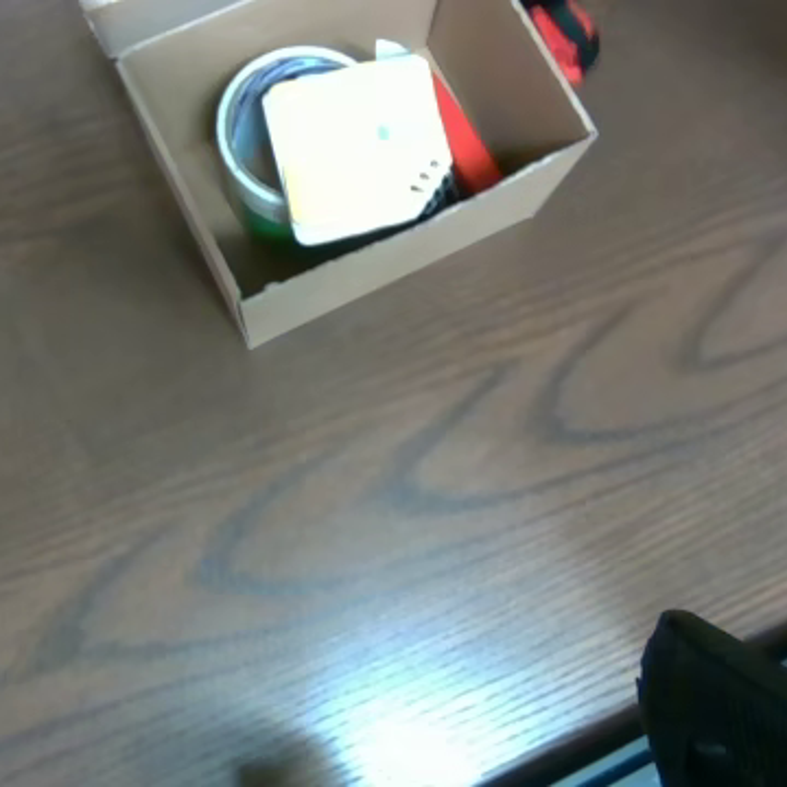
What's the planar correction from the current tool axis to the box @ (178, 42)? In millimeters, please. Left: 65 mm / up: 74 mm
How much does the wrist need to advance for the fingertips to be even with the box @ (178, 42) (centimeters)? 32 cm
